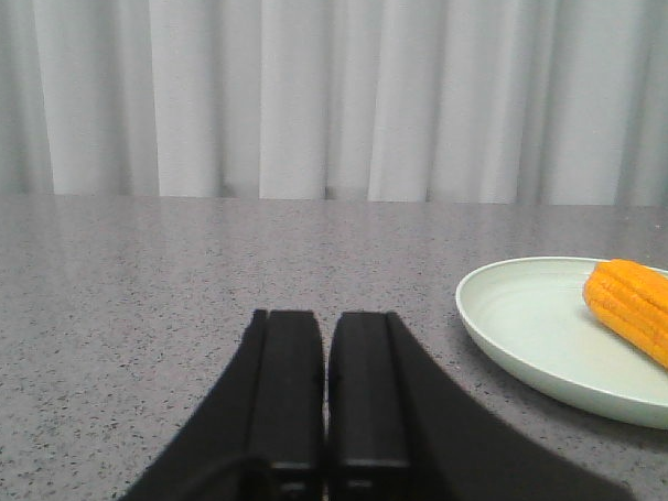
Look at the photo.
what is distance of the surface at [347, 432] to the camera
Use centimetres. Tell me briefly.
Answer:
Looking through the camera, the surface at [347, 432] is about 8.2 cm away.
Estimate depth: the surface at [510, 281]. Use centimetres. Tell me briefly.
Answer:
The distance from the camera to the surface at [510, 281] is 42.0 cm.
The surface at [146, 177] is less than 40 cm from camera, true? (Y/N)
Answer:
N
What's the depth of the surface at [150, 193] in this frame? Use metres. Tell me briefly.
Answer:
In this image, the depth of the surface at [150, 193] is roughly 0.762 m.
